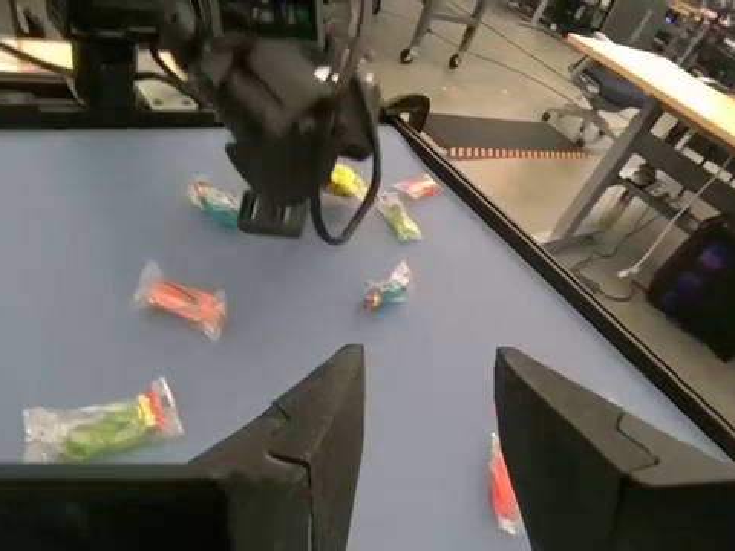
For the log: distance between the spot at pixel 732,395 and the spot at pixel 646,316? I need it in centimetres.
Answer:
about 46 cm
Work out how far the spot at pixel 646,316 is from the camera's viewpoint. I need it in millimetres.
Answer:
about 2224 mm
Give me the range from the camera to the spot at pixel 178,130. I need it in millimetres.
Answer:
about 536 mm
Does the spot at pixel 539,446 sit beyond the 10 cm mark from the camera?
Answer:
no
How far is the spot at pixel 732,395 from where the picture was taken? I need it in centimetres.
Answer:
about 199 cm
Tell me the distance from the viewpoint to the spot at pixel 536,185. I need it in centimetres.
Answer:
about 286 cm
